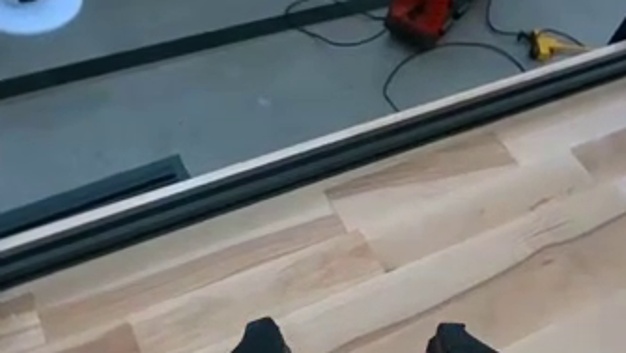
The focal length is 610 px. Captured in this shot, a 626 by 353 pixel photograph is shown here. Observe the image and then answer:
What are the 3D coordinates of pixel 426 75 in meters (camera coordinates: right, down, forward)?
(0.334, -0.292, 1.826)

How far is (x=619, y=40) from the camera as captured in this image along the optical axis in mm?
691

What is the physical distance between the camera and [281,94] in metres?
1.726

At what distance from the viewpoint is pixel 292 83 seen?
5.760 feet

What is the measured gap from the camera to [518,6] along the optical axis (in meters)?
2.075

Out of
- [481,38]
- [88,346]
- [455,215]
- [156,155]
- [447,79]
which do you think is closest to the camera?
[88,346]

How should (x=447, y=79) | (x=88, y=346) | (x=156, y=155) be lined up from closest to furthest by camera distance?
(x=88, y=346), (x=156, y=155), (x=447, y=79)

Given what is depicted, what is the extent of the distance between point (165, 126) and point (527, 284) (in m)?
1.301

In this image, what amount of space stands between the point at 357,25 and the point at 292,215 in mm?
1547

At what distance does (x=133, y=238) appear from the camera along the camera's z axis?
1.470ft

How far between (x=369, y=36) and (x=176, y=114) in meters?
0.652

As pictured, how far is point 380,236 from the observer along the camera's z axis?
47.5 cm

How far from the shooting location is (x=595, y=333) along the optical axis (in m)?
0.441

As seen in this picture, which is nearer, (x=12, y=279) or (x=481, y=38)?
(x=12, y=279)

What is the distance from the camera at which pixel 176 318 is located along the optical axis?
416 millimetres

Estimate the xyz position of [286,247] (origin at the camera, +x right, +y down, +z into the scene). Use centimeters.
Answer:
(-2.0, 5.5, 46.0)

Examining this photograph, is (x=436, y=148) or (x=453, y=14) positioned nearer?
(x=436, y=148)

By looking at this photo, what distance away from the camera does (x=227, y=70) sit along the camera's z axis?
1.765 meters

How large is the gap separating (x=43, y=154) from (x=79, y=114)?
15.1 cm

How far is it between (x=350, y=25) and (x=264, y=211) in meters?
1.544

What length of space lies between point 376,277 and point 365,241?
1.24 inches

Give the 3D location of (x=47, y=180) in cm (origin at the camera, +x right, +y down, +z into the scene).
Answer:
(-65.2, 1.1, 148.2)

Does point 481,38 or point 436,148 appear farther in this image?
point 481,38
